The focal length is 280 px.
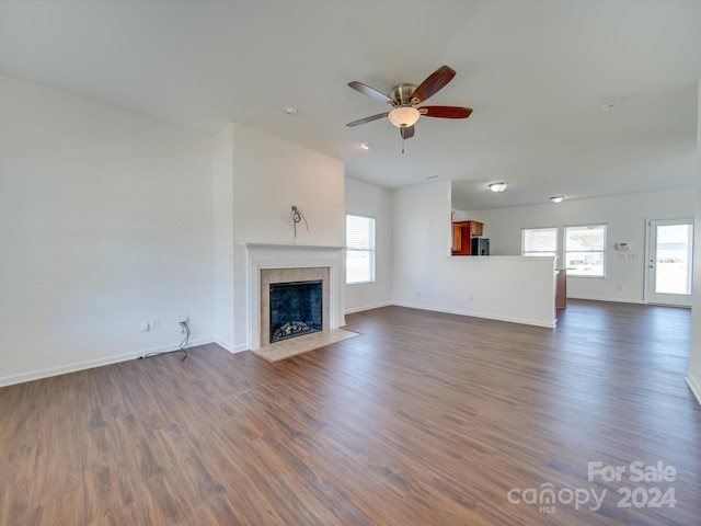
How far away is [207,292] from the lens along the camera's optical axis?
12.1 feet

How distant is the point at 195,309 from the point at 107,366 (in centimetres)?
100

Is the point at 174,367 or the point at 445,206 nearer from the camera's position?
the point at 174,367

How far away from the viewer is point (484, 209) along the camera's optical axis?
9148 millimetres

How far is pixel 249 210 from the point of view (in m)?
3.52

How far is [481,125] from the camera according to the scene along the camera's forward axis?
333 centimetres

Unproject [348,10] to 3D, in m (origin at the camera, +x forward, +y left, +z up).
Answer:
(1.80, 0.01, 1.64)

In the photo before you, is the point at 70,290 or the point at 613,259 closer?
the point at 70,290

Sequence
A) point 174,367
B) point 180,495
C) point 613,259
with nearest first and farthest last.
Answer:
point 180,495 → point 174,367 → point 613,259

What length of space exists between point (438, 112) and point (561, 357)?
305 cm

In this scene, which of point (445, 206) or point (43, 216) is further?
point (445, 206)

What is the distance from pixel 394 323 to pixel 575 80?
3.80 metres

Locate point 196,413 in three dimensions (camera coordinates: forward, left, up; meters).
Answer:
(2.08, 1.16, -1.14)

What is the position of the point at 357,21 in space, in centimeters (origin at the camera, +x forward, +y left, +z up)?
(188, -5, 164)

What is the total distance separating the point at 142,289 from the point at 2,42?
2285mm

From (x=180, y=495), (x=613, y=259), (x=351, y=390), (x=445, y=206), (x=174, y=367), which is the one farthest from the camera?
(x=613, y=259)

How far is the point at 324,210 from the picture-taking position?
441 cm

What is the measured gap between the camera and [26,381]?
101 inches

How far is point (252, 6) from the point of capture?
1.79m

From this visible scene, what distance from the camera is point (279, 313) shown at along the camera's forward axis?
3939 mm

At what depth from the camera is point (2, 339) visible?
248cm

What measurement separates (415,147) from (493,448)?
11.9 feet

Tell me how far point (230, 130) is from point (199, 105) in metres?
0.45
